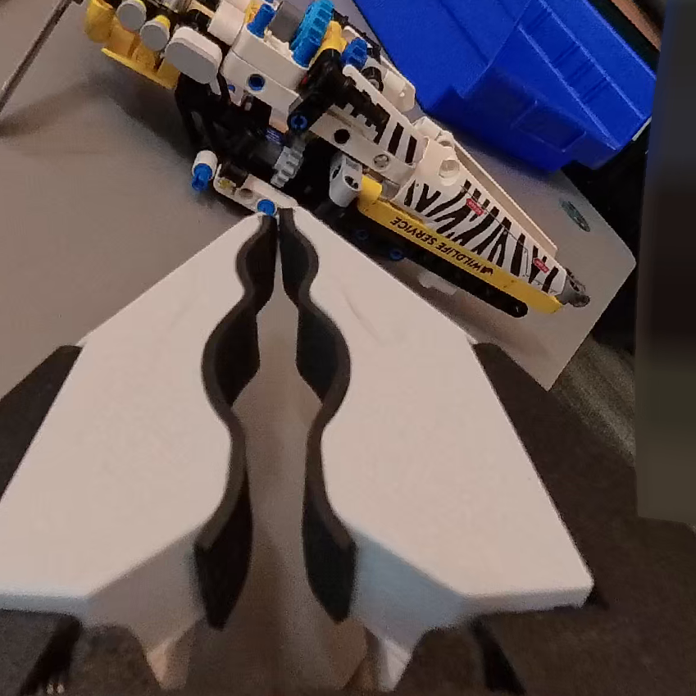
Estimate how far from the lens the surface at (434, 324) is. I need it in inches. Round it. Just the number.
4
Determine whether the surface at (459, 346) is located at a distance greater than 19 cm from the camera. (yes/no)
No
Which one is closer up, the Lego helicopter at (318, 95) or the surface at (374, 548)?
surface at (374, 548)
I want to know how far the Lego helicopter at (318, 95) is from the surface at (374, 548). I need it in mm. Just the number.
154
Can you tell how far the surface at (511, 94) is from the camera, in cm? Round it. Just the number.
42
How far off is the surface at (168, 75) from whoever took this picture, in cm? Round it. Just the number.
20
